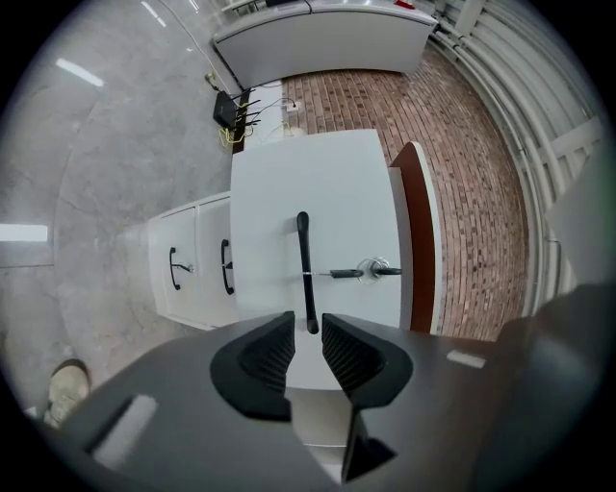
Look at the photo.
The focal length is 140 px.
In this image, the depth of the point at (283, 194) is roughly 13.9 cm.
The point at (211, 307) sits 29.1 cm from the camera.
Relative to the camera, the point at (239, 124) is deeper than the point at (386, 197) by 69.2 cm.
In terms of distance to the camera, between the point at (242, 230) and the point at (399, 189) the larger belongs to the point at (399, 189).
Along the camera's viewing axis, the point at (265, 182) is 14.2 cm out.
